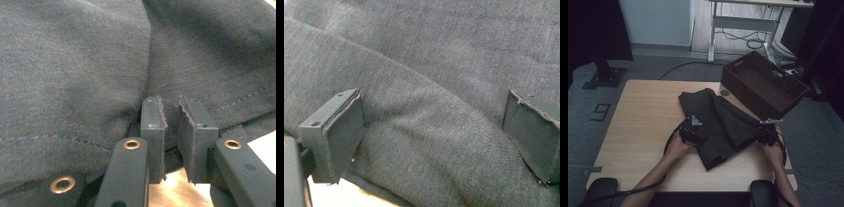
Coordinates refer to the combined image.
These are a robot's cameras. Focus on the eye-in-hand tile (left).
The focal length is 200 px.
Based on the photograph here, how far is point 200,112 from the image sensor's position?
0.279 feet

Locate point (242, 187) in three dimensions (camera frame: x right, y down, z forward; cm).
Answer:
(2.7, 2.2, 5.1)

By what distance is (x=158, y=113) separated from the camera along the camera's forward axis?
8.6 cm

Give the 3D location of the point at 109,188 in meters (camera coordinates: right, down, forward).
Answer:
(-0.007, 0.022, 0.053)

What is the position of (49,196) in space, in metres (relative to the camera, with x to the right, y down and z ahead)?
(-0.023, 0.024, 0.055)

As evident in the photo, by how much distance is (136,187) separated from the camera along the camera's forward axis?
53 millimetres

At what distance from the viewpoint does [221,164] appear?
0.210 ft

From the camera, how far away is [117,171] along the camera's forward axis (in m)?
0.059

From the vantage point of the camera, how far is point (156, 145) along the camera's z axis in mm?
78

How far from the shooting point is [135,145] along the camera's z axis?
7.4cm

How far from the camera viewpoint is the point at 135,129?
0.283 feet

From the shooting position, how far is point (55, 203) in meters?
0.052
